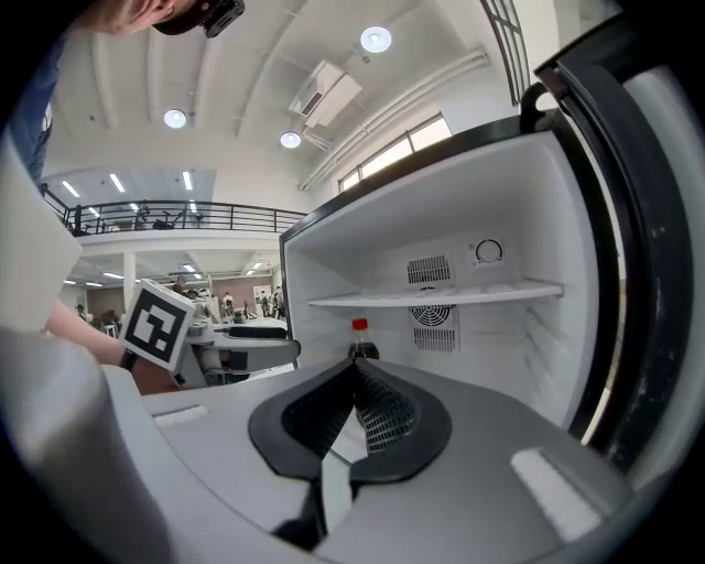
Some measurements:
Depth estimate for the spot at pixel <339, 162>, please. Reply in plain English.
Answer:
About 4.11 m from the camera.
distance the spot at pixel <339, 162> and the spot at pixel <248, 220>
Reply in plain English.
Answer:
About 2.98 m, straight-line.
So how far away from us is the spot at pixel <293, 162> in this picture? Reply in plain English.
Answer:
Looks like 4.63 m.
